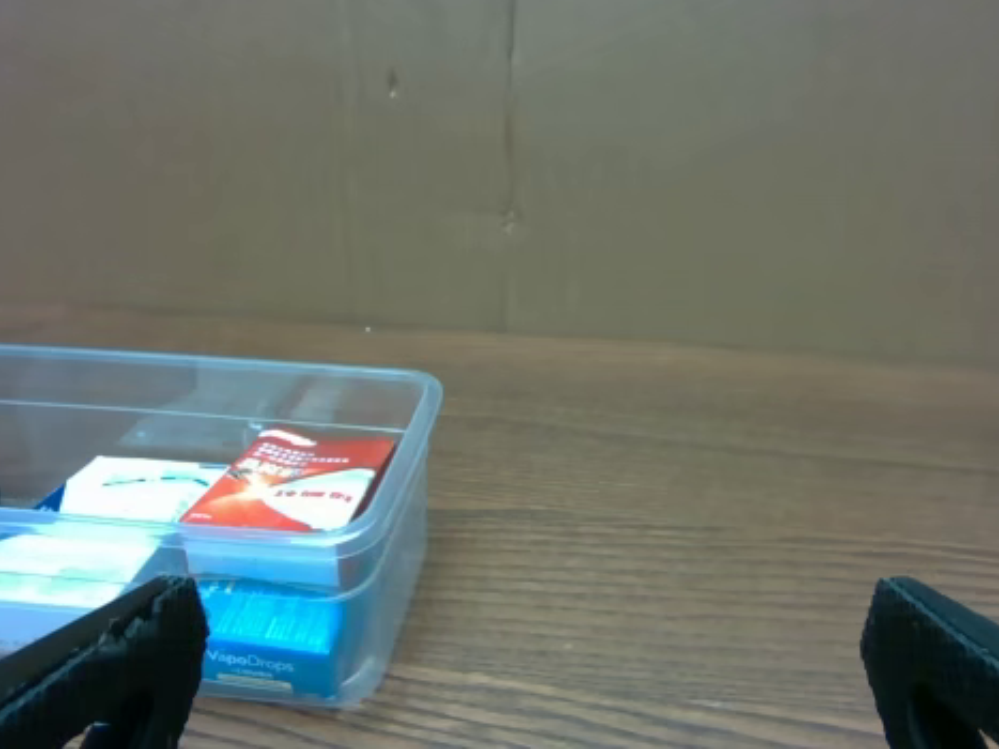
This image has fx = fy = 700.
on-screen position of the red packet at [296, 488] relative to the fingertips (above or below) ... above
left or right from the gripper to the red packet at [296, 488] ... left
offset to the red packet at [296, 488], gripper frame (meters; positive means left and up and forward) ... 0.104, -0.111, 0.188
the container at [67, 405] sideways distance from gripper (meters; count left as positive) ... 0.255
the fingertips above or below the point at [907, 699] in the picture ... above
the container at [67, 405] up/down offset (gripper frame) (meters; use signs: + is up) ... -0.110
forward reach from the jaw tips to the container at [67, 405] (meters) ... 0.264
